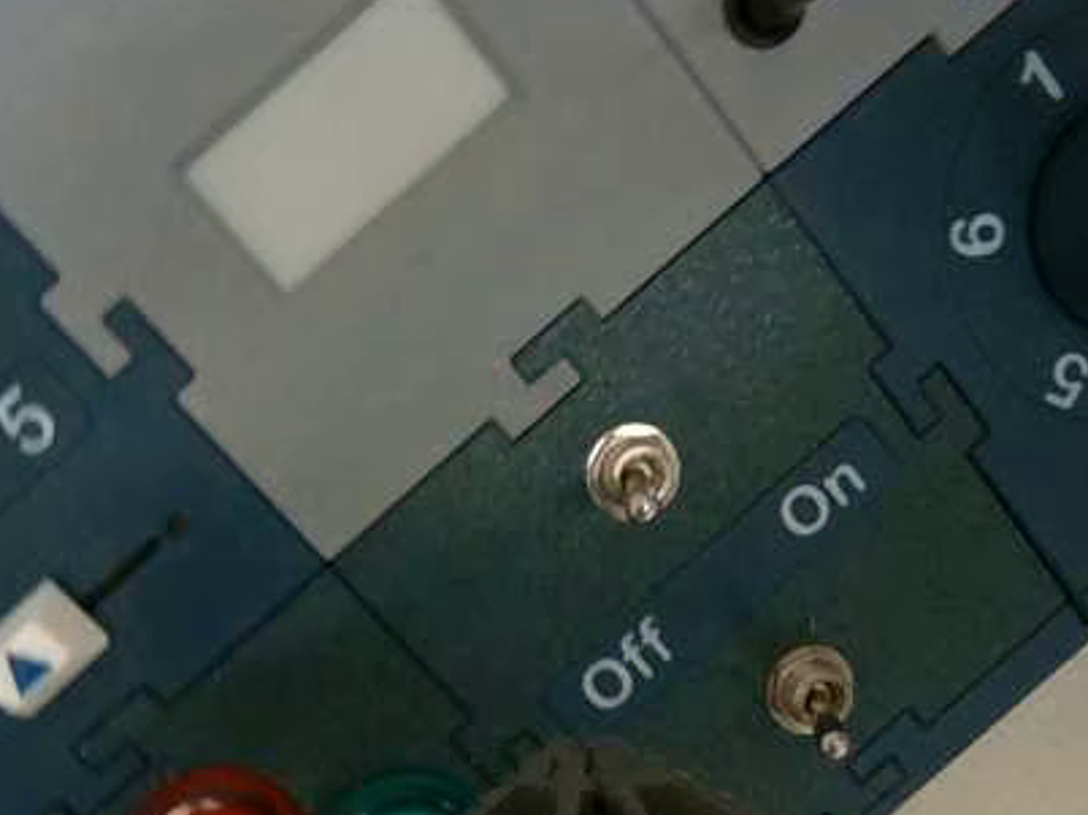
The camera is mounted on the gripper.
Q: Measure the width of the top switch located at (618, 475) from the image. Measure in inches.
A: 0.6
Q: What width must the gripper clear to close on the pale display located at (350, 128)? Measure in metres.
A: 0.026
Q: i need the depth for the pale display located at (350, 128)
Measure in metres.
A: 0.187
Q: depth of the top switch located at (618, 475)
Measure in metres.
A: 0.202
